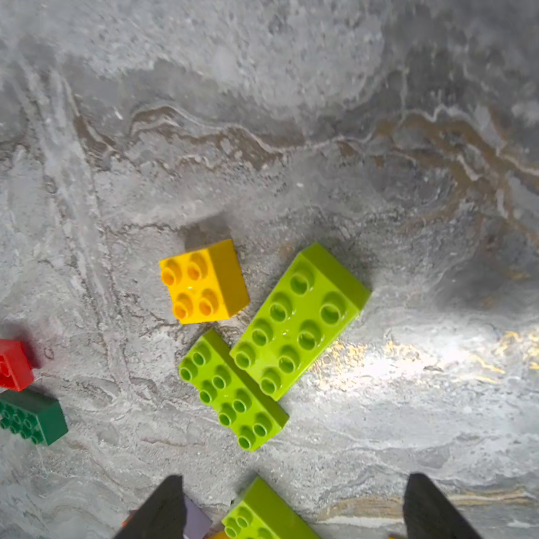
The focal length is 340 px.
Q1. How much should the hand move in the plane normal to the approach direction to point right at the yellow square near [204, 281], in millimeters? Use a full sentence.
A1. To center the yellow square near [204, 281] on the tool axis, the gripper moves 45 millimeters left and 24 millimeters up.

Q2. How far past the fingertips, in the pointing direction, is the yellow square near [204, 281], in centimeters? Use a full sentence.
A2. For the fingertips to be even with the yellow square near [204, 281], the arm must advance 8.3 centimeters.

